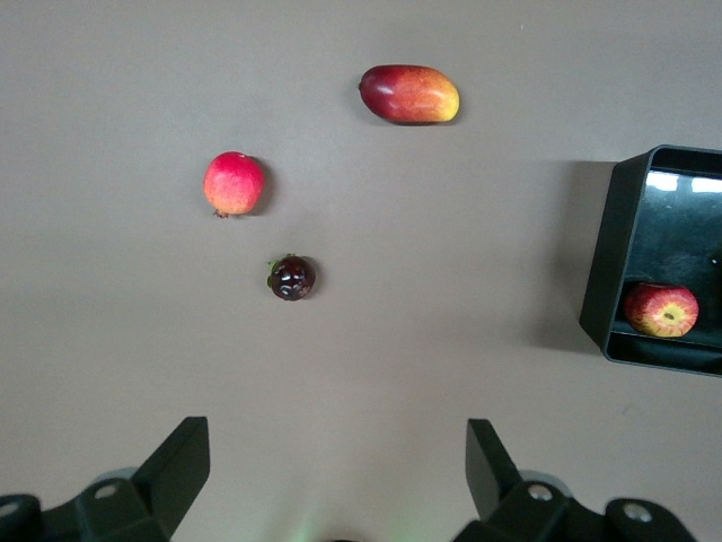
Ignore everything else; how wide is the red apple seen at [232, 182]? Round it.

The width of the red apple seen at [232, 182] is 0.08 meters.

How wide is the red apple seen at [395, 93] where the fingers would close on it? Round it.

The breadth of the red apple seen at [395, 93] is about 0.06 meters.

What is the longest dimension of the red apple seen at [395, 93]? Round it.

Along its longest axis, the red apple seen at [395, 93] measures 0.12 meters.

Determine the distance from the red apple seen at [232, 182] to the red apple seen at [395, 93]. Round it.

From the red apple seen at [232, 182] to the red apple seen at [395, 93] it is 0.22 meters.

